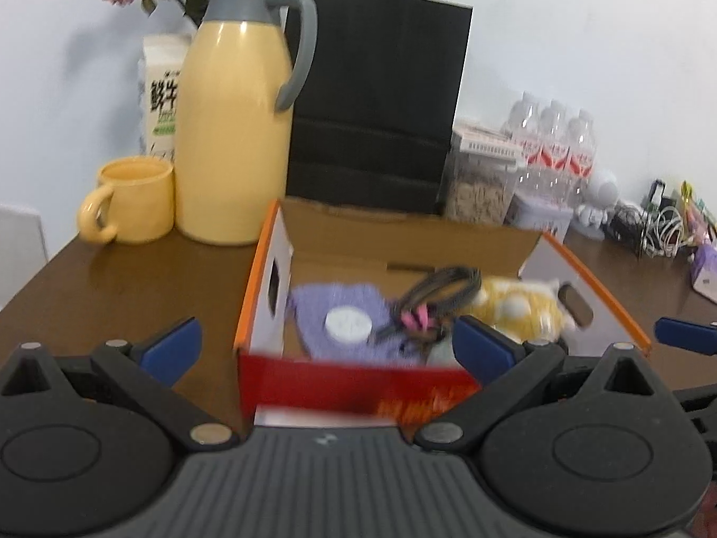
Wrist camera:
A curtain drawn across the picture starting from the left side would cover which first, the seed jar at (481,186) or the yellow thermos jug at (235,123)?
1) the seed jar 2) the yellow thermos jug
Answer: 2) the yellow thermos jug
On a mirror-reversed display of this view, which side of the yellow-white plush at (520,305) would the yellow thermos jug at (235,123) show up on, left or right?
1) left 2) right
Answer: 2) right
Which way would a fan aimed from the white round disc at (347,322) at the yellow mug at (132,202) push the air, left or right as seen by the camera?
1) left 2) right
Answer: 1) left
